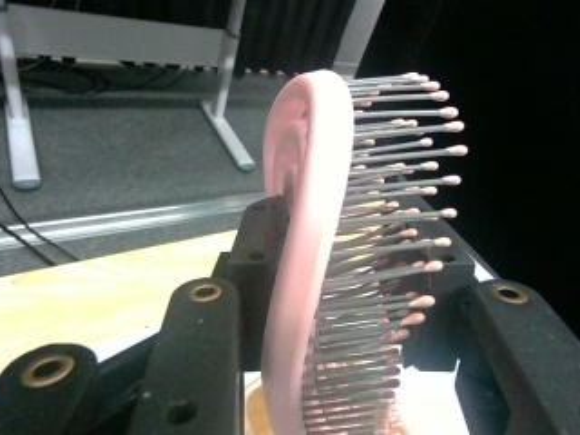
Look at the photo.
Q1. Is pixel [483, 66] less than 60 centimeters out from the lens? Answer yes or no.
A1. no

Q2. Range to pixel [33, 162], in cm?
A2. 122.9 centimeters

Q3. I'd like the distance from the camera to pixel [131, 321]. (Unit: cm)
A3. 33.4 centimeters

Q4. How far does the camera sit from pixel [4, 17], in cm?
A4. 118.0 centimeters

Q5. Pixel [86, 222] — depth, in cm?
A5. 116.8 centimeters

